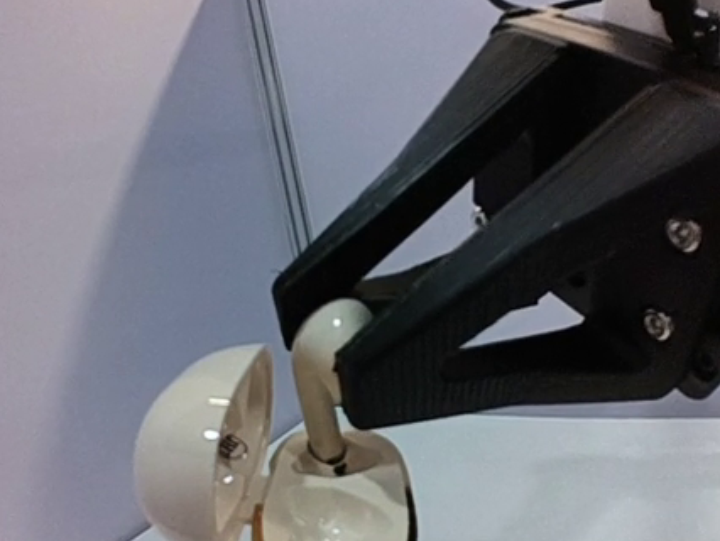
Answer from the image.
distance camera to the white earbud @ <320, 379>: 0.091 meters
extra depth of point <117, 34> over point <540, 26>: 0.603 meters
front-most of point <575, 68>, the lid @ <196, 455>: the lid @ <196, 455>
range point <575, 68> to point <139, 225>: 0.726 meters
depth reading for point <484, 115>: 0.104 meters
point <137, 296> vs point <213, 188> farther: point <213, 188>
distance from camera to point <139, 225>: 0.746 meters
